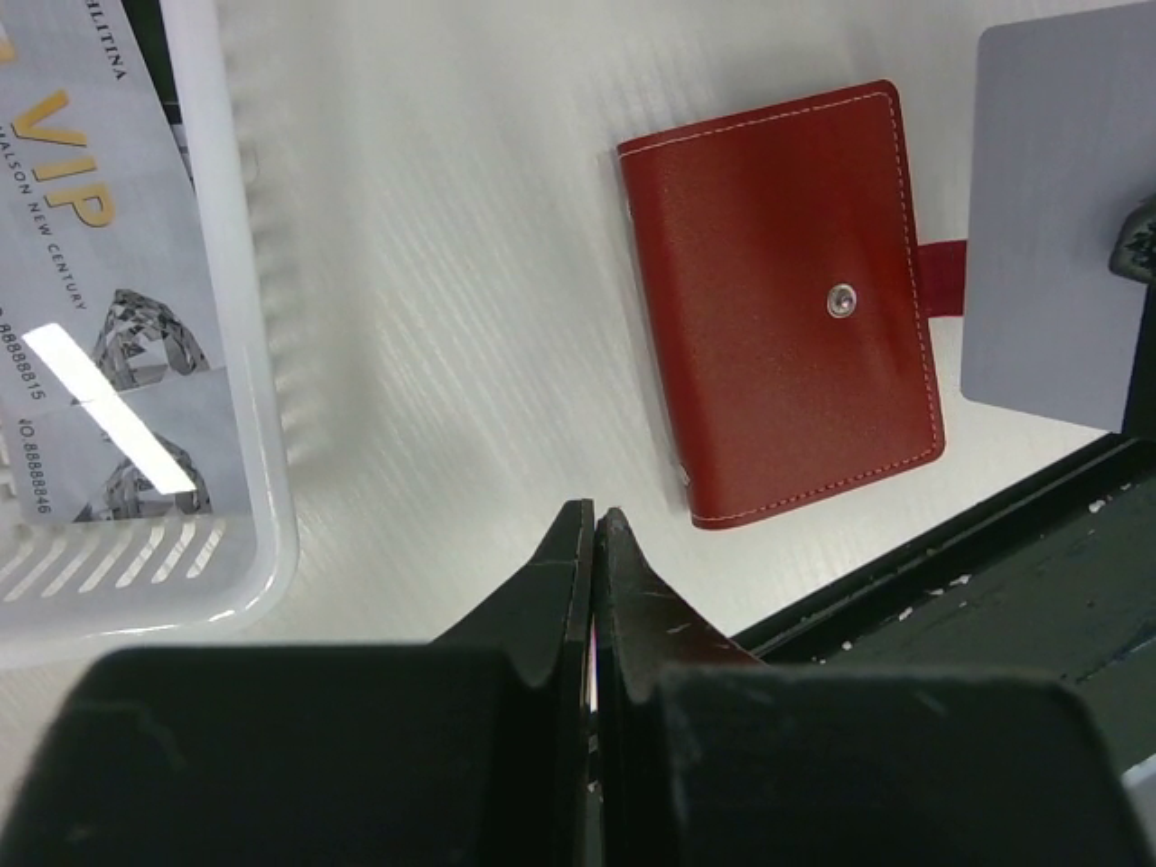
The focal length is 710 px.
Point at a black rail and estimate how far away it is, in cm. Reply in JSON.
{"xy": [974, 578], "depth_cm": 23.9}
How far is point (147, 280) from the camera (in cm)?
15.8
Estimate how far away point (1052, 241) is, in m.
0.148
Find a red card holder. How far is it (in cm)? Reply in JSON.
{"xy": [783, 307], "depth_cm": 18.4}
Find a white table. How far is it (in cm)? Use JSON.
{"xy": [452, 273], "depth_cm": 17.7}
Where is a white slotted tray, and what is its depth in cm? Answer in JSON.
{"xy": [255, 326], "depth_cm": 13.3}
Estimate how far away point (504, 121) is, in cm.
17.1
